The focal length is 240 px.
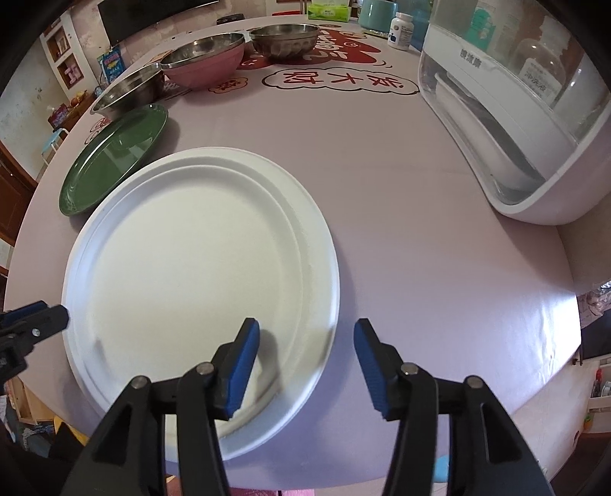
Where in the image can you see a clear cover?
(516, 152)

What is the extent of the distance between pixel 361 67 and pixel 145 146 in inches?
12.76

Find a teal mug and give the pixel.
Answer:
(377, 13)

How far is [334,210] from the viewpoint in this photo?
162 mm

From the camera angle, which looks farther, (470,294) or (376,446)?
(470,294)

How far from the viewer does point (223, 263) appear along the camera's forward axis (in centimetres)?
14.5

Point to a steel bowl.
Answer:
(130, 92)

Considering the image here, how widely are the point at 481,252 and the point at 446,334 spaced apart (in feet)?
0.256

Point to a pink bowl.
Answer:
[205, 69]

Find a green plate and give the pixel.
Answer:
(113, 152)

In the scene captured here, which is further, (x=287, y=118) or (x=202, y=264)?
(x=287, y=118)

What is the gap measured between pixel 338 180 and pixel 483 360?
0.176 metres

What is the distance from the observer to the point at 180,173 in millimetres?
161

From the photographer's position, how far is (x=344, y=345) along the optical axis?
13.0cm

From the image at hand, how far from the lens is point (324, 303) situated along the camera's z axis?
0.387 feet

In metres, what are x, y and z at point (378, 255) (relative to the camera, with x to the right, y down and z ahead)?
(0.047, -0.005, 0.149)

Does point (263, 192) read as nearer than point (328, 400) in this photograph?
No

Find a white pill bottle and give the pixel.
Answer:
(401, 30)

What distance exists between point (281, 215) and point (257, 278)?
42mm

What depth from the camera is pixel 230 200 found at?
0.161m

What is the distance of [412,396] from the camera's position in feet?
0.199

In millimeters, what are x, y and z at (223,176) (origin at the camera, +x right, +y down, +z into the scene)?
(-63, -65, 160)

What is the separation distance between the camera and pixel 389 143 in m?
0.190
